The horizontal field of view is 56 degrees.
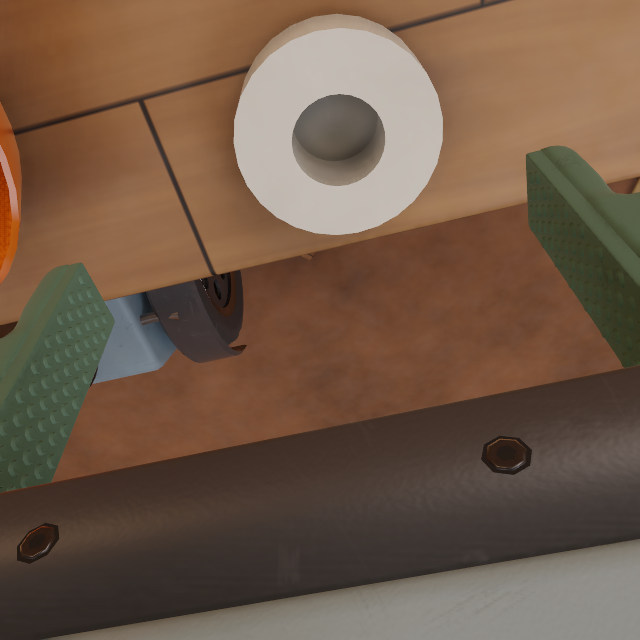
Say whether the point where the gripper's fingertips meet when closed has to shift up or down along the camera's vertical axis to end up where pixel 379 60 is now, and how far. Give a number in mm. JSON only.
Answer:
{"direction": "up", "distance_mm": 73}

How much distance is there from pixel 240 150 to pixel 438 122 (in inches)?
2.99

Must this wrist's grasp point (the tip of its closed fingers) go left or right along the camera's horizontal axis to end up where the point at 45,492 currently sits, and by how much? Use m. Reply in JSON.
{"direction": "left", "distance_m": 0.028}

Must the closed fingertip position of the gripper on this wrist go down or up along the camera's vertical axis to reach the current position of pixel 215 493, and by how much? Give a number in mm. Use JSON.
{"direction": "down", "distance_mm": 38}

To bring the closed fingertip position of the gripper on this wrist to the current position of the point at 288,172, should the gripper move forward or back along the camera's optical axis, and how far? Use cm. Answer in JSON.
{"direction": "forward", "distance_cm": 8.4}

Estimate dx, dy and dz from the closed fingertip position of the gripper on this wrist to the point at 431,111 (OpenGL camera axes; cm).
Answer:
(4.6, 5.8, -7.2)

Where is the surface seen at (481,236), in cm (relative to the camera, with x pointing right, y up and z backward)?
(32.4, 16.7, -119.9)

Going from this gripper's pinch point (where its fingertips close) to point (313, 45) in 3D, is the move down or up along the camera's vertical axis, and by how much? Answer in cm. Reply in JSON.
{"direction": "up", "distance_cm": 7.6}

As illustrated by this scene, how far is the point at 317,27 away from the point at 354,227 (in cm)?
7.7

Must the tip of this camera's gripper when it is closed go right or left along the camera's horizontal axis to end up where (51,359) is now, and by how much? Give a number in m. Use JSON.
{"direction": "left", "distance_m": 0.053}

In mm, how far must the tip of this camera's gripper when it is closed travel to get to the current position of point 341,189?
96

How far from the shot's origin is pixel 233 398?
144.0 centimetres

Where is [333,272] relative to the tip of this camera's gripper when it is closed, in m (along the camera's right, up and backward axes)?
(0.032, 0.079, -1.086)

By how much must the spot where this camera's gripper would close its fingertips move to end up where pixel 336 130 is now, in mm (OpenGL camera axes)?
(11, 61, -101)

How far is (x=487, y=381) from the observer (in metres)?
1.436

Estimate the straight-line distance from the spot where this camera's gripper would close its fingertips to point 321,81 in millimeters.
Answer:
92

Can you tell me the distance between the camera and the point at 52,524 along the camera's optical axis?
66 mm

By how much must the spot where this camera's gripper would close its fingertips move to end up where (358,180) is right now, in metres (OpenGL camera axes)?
(0.019, 0.036, -0.088)

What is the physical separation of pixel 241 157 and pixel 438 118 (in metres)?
0.076

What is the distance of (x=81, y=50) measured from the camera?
0.756 feet
